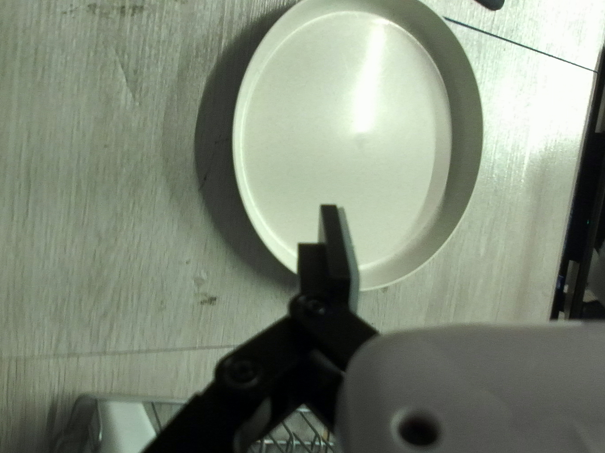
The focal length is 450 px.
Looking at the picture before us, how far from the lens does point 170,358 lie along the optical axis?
0.367m

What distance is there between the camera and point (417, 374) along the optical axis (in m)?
0.073

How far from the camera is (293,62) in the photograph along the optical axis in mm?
375

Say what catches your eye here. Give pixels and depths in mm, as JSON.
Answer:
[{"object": "plate", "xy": [357, 139], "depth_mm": 415}]

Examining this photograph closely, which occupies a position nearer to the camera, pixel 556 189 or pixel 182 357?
pixel 182 357

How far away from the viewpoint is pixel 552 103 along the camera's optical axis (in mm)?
527

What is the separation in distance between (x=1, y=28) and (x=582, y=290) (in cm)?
65.6

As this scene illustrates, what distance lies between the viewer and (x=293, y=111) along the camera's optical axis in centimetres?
38.2

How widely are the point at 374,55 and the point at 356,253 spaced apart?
0.593ft

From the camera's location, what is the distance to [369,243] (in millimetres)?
437

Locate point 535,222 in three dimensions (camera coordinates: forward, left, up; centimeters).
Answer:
(54.5, -27.6, 0.5)

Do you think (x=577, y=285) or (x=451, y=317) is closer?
(x=451, y=317)

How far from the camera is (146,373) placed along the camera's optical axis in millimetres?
360

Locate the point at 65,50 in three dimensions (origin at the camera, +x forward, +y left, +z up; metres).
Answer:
(0.304, 0.162, 0.120)

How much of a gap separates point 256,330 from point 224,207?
11.4cm

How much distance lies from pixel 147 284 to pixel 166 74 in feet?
0.527

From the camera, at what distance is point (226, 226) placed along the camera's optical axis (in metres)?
0.373

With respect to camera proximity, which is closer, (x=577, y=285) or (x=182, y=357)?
(x=182, y=357)
